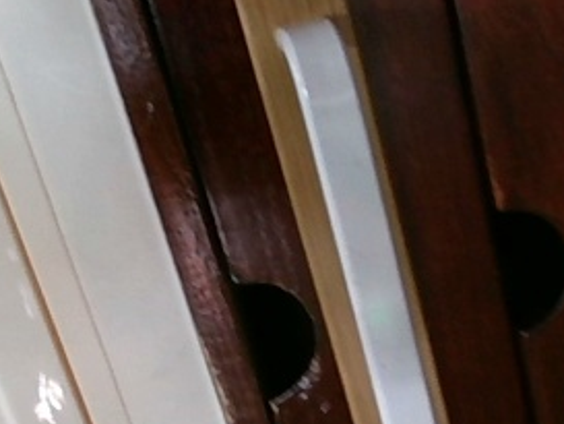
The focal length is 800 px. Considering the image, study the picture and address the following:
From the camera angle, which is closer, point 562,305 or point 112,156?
point 112,156

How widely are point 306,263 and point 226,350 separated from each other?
0.120 feet

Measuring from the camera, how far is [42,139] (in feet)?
0.732

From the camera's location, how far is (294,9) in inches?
8.43

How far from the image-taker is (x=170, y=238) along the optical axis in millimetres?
233

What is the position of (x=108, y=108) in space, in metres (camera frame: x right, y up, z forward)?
(-0.048, 0.029, 0.222)

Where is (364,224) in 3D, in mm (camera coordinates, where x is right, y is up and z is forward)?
(21, -3, 202)

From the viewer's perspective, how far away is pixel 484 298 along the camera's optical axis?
245 mm

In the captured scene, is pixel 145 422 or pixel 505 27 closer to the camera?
pixel 505 27

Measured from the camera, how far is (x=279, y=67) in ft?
0.713

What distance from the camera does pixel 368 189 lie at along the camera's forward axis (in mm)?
199

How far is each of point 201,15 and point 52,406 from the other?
0.126m

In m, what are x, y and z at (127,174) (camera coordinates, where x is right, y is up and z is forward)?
(-0.044, 0.011, 0.228)

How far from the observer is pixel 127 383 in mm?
246

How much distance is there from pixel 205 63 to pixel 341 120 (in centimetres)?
4.8

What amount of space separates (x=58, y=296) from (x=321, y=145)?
3.73 inches

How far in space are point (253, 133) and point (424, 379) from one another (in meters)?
0.083

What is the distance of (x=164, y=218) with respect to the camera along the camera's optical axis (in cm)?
23.1

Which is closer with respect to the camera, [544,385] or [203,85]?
[203,85]

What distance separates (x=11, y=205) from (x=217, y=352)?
0.074 metres

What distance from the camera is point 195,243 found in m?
0.234
